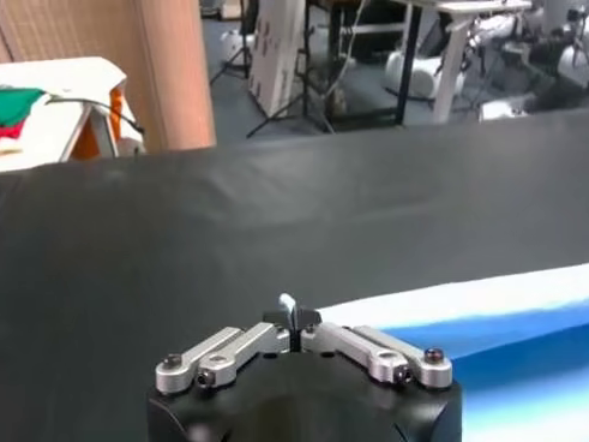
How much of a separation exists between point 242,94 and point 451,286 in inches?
120.25

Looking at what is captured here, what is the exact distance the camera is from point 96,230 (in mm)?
401

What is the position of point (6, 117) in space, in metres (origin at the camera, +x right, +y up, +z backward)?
(-0.434, 0.156, -0.568)

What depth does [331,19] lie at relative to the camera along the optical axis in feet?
6.88

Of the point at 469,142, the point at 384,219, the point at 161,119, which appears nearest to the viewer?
the point at 384,219

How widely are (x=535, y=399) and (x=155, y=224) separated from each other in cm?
35.6

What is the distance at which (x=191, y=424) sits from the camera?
13.2 cm

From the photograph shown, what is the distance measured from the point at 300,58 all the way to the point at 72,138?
195.3 cm

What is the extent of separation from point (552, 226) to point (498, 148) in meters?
0.17

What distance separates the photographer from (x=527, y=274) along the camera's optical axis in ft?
1.17

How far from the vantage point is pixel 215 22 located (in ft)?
17.05

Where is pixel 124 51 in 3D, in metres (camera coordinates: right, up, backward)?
(-0.718, 0.714, -1.618)

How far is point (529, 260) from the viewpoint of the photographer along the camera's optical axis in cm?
37.2

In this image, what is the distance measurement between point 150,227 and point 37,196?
162 mm

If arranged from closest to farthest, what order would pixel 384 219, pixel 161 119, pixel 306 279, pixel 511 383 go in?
pixel 511 383 < pixel 306 279 < pixel 384 219 < pixel 161 119

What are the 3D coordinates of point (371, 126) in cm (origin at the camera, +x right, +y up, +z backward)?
(48.1, 59.3, -251.1)

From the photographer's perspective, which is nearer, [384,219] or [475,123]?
[384,219]

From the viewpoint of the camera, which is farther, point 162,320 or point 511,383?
point 162,320

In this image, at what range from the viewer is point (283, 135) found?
2.46 m

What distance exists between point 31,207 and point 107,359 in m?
0.25

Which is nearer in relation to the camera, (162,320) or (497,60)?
(162,320)

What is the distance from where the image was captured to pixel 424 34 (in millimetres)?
3188

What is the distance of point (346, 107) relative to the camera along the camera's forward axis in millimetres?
2883
